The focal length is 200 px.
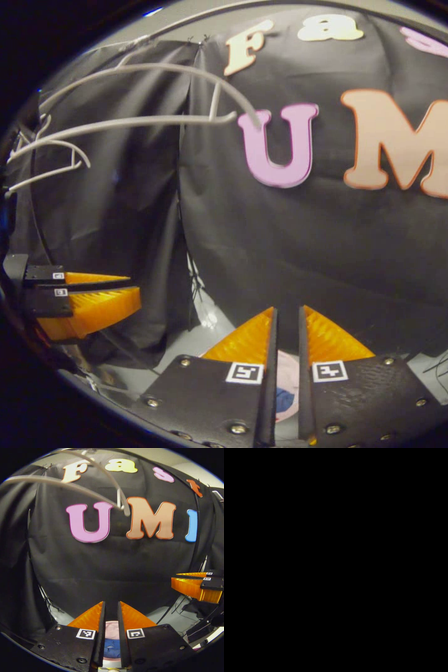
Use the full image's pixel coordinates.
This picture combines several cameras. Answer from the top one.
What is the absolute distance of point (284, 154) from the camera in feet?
1.761

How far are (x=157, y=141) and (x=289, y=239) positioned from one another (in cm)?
68.6

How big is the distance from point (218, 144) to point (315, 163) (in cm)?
40.4

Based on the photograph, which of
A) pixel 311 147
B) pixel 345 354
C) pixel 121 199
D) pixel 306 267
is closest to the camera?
pixel 345 354

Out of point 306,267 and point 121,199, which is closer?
point 306,267

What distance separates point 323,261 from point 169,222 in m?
0.627

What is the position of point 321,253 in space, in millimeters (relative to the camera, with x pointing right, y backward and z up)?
(282, -523, -98)

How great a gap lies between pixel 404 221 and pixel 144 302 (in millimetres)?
1010

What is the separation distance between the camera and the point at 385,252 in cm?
38.4

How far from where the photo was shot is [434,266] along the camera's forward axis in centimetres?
28.0

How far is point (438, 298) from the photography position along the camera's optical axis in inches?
10.52

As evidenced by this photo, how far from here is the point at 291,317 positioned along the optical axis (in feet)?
2.069

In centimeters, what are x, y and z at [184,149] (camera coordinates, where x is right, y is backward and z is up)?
(-20.0, -83.7, 37.2)

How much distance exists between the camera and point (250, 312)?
2.536 ft

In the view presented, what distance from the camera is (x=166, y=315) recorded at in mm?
810

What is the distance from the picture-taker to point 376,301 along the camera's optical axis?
16.32 inches

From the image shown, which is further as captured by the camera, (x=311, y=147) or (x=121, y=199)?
(x=121, y=199)
